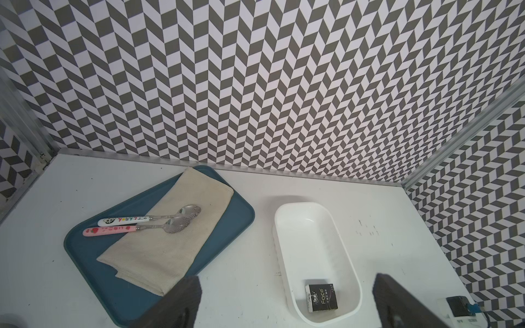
Would a 70 centimetres advance of the TCP along its approach vector fall short of the white storage box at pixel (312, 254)? Reply YES or NO. NO
Please report the up or down distance, in the wrist camera image, between the gripper's pointing line and the blue tray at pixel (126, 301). (in cm) Reply in plain English. Should be 25.1 centimetres down.
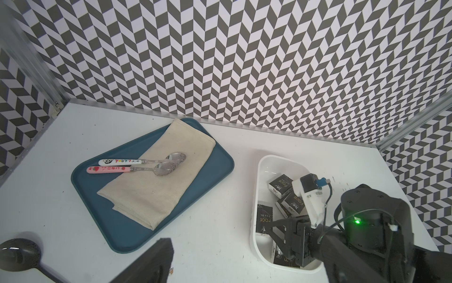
Would a 10 centimetres advance of the TCP along its approach vector fall short of the beige cloth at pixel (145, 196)? Reply YES or NO. YES
